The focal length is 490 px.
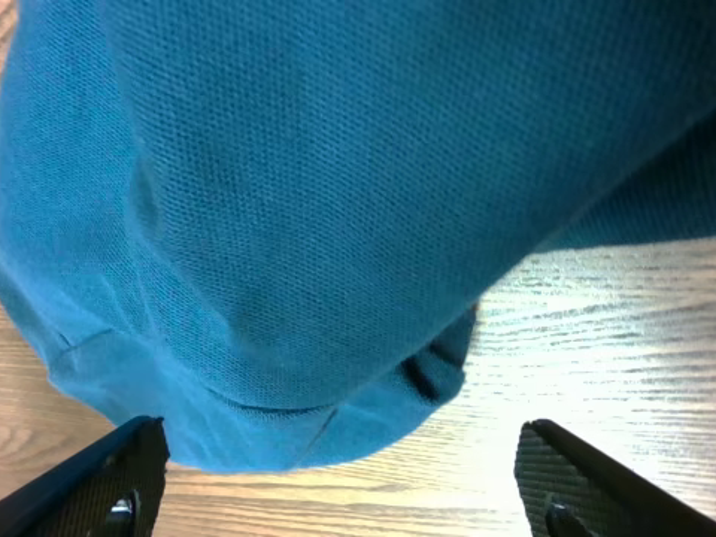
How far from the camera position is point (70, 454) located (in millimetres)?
354

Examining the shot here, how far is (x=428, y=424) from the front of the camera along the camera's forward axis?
0.197m

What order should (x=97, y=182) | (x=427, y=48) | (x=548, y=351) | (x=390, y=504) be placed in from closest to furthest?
1. (x=427, y=48)
2. (x=97, y=182)
3. (x=548, y=351)
4. (x=390, y=504)

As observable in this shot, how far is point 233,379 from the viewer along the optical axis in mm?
120

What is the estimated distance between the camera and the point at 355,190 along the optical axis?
0.091m

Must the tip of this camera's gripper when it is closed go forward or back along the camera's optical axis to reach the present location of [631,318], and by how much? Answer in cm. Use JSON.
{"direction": "forward", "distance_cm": 5.1}

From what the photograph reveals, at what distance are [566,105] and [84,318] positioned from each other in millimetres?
169

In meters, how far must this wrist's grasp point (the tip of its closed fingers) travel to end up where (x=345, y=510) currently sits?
0.177

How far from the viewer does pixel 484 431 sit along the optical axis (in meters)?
0.188

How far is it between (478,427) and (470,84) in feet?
0.476

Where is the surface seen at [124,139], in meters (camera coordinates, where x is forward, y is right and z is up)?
(0.114, -0.056, 0.031)

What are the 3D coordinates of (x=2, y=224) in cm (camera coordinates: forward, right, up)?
(14.7, -11.2, 1.4)

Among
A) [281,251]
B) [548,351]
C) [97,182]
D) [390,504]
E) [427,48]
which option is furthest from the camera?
[390,504]

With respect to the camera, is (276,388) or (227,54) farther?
(276,388)

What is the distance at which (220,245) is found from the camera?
10.1 centimetres

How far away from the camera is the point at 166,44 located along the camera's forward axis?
8.2 cm

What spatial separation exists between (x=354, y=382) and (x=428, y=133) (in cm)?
6.5

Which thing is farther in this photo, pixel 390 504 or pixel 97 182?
pixel 390 504

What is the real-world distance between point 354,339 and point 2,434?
0.429 metres

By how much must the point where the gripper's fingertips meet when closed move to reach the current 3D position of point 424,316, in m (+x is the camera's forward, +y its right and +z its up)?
(0.013, 0.018, 0.024)

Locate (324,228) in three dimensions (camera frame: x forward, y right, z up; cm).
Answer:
(9.6, -0.7, 0.8)

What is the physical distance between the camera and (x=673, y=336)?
0.143 metres

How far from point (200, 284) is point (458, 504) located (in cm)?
16.6

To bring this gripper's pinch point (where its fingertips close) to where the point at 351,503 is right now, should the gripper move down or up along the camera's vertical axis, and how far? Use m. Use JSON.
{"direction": "down", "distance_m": 0.083}

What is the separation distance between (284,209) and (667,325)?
118mm

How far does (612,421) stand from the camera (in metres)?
0.164

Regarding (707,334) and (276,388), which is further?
(707,334)
